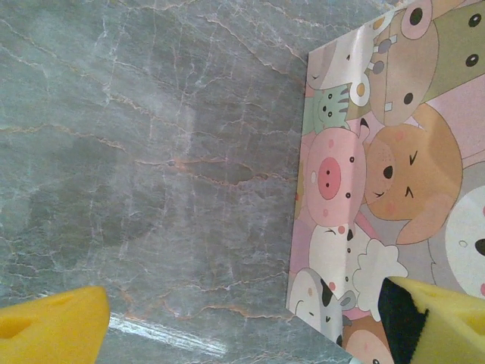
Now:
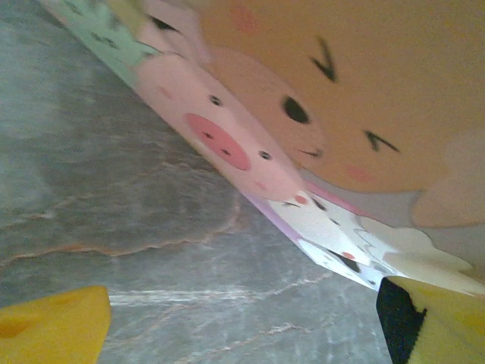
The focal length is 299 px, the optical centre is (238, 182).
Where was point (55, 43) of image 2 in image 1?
[258, 205]
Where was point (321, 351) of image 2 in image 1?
out of view
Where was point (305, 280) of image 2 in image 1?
[332, 359]
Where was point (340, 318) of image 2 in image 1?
out of view
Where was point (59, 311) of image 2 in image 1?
on the gripper
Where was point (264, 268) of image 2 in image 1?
[312, 344]
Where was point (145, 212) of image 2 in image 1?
[266, 296]
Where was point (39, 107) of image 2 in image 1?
[242, 234]
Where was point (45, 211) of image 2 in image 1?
[227, 286]
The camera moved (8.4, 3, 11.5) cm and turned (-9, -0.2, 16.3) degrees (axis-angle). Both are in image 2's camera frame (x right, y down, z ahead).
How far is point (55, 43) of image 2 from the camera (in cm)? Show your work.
In image 1: (258, 205)
Lens distortion: small
Without the rotation = (258, 205) rotated by (9, 0.2, -16.3) degrees = (258, 152)
Disparity in x = 258 − 55 = 203 px
Pixels from centre = 258 − 238 = 20 px
Depth = (focal length × move right − pixels from centre × move ahead) ÷ disparity = (299 × 8.4 − 20 × 11.5) ÷ 203 = (2511.6 − 230) ÷ 203 = 2281.6 ÷ 203 = 11.2 cm
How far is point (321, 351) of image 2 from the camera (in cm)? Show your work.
In image 1: out of view, so can't triangulate
Depth by eye ≈ 19.2 cm
